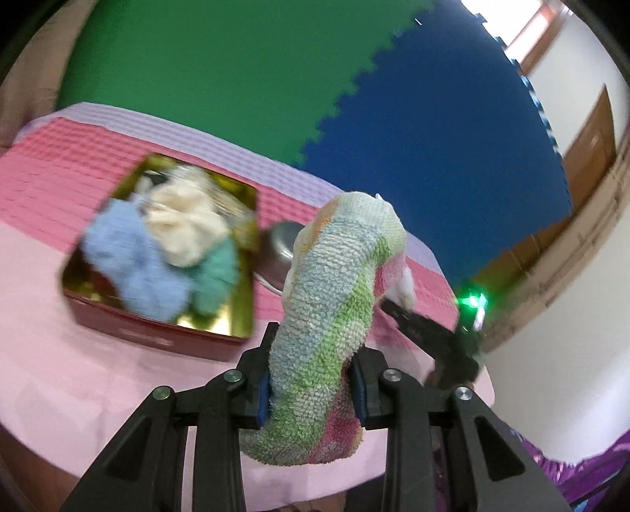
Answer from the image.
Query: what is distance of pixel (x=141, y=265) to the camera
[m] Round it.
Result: Approximately 0.16m.
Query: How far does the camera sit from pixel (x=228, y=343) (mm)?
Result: I'd say 178mm.
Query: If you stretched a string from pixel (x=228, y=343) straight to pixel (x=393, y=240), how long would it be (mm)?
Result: approx 147mm
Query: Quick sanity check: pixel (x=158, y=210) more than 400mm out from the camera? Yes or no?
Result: No
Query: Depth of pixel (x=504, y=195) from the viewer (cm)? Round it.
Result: It's about 71cm away.
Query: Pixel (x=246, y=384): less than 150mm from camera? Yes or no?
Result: Yes
